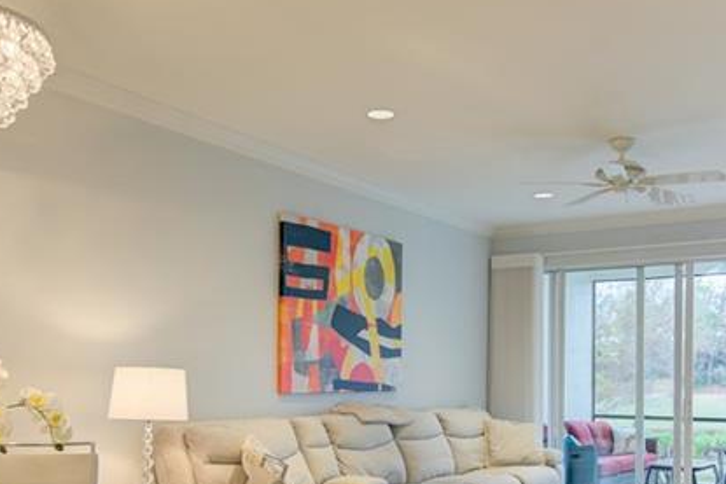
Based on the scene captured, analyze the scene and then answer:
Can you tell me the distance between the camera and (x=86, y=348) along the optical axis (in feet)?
13.9

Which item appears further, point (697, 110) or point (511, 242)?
point (511, 242)

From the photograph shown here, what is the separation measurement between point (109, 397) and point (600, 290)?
5.60m

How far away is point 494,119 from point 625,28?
132 cm

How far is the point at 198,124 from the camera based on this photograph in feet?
16.5

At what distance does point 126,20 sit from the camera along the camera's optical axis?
12.0 feet

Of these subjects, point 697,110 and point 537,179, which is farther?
point 537,179

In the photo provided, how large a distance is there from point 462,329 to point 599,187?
1984 mm

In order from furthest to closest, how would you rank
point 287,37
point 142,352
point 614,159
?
point 614,159
point 142,352
point 287,37

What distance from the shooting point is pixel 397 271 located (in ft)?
22.0

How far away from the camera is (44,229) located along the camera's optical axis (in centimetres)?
411

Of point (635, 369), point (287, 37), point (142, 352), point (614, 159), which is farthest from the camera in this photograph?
point (635, 369)

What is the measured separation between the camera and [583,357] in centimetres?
834

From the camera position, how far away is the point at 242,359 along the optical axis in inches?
204

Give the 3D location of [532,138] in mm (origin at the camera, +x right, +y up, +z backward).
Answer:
(1061, 610, -5265)

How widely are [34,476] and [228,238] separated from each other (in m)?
2.37

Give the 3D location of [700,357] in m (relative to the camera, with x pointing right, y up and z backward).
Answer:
(3.71, -1.28, -8.83)

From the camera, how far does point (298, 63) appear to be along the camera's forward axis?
410 centimetres

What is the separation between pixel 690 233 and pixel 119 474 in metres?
5.18

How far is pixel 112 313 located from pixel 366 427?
6.77 ft

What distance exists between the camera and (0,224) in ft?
12.9

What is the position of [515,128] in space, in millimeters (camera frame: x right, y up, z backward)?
(912, 645, -5054)

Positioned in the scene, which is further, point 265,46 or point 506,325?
point 506,325
